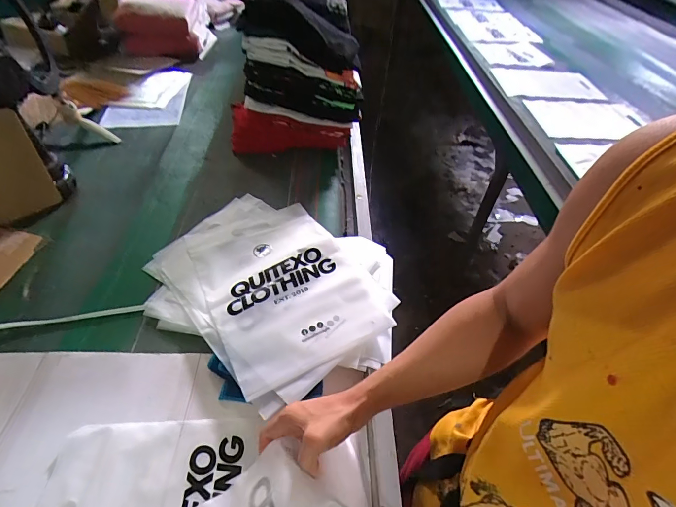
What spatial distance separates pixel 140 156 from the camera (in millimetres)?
884

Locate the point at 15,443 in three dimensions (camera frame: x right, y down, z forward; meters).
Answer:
(-0.416, 0.245, 0.469)

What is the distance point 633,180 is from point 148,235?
2.475 feet

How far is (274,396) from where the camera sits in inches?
19.60

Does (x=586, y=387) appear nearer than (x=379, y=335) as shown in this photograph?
Yes

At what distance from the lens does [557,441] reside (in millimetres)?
262

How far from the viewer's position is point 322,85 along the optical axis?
878 mm

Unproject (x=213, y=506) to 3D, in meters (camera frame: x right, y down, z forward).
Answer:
(-0.146, 0.296, 0.426)

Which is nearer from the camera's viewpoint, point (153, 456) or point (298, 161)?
point (153, 456)

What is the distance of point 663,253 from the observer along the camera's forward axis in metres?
0.205

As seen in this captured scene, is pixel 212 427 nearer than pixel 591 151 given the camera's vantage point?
Yes

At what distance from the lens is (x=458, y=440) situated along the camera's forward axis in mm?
470

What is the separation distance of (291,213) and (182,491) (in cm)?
50.8

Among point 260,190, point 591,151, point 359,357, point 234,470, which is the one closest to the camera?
point 234,470

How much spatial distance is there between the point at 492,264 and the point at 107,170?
1.654 metres

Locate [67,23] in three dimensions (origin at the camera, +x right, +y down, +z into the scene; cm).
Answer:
(-94.6, -80.5, 127.3)

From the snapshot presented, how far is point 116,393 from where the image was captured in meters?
0.517

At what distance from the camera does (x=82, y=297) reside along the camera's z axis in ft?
2.035

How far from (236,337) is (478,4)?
2350mm

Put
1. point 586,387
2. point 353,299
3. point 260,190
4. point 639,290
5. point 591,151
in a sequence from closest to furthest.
point 639,290, point 586,387, point 353,299, point 260,190, point 591,151

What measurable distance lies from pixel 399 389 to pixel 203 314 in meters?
0.337

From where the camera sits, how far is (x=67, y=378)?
52.7cm

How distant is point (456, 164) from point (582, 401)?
95.50 inches
